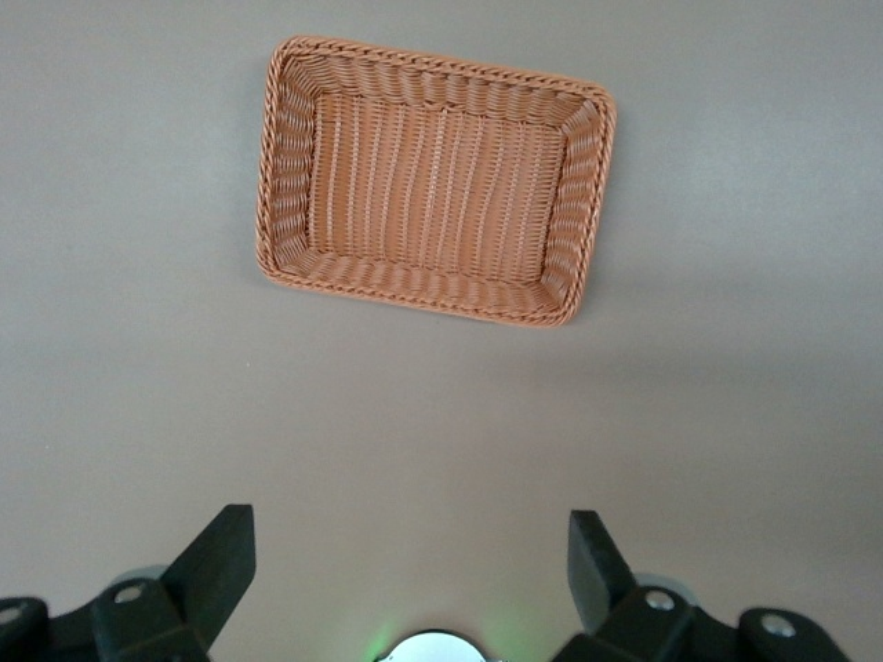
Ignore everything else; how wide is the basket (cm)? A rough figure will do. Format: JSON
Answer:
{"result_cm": 25}
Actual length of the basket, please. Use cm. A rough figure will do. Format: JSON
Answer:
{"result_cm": 35}
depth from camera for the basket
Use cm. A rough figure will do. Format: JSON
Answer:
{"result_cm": 59}
